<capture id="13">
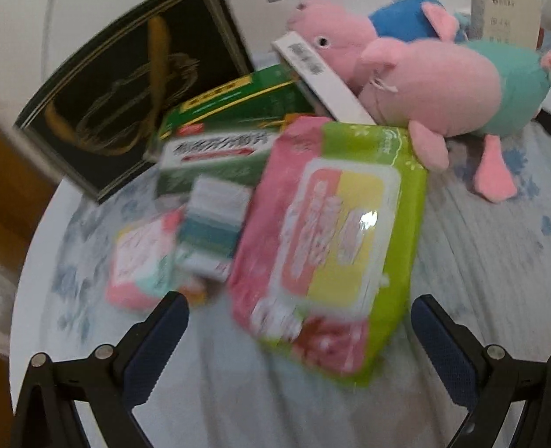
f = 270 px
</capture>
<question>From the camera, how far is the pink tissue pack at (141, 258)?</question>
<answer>About 7.3 inches</answer>
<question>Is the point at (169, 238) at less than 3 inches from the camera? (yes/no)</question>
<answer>No</answer>
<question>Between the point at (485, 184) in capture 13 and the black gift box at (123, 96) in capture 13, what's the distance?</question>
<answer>About 13.9 inches</answer>
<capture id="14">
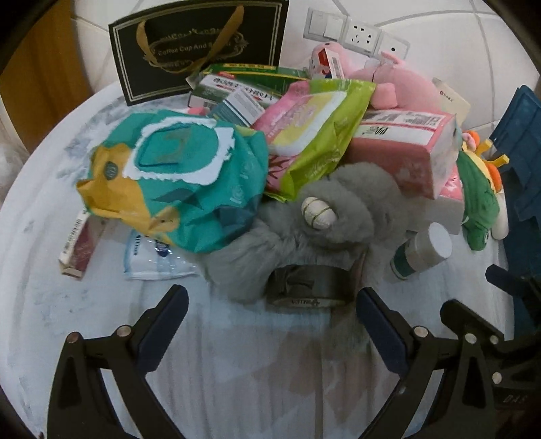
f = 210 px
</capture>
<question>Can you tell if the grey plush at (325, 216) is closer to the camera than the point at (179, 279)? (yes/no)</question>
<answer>Yes</answer>
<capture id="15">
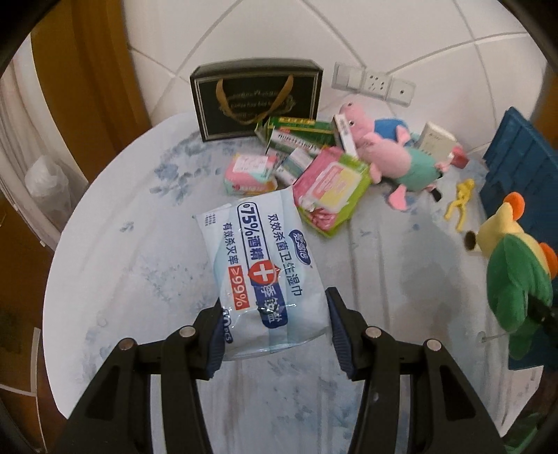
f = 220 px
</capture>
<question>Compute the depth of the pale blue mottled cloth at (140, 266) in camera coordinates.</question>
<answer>About 11.7 inches</answer>
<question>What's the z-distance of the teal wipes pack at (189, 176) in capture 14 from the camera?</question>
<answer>About 4.9 inches</answer>
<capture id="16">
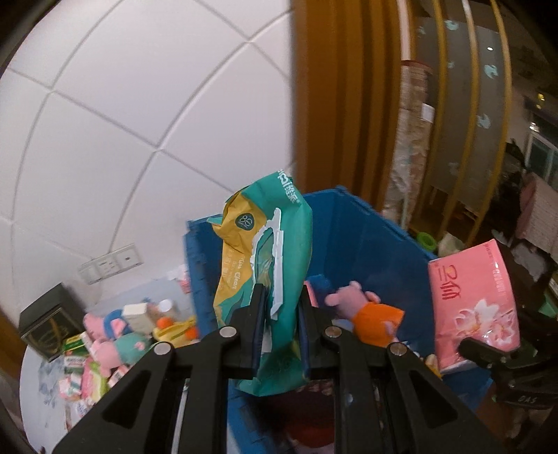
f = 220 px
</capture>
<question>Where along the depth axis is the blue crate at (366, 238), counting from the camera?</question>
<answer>About 19.0 inches</answer>
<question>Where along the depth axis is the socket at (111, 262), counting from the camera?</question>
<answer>About 22.1 inches</answer>
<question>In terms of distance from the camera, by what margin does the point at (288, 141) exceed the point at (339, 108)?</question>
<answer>About 4.9 inches</answer>
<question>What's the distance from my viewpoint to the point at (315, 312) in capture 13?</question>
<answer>About 5.8 inches</answer>
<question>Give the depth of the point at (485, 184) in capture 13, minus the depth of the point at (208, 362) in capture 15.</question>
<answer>3.7 inches</answer>
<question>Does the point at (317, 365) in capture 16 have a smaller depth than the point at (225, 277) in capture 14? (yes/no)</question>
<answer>Yes</answer>
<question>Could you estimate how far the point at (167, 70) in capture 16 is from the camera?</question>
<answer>About 15.2 inches</answer>
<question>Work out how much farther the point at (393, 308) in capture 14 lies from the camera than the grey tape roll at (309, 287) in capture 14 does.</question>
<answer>About 1.8 inches</answer>
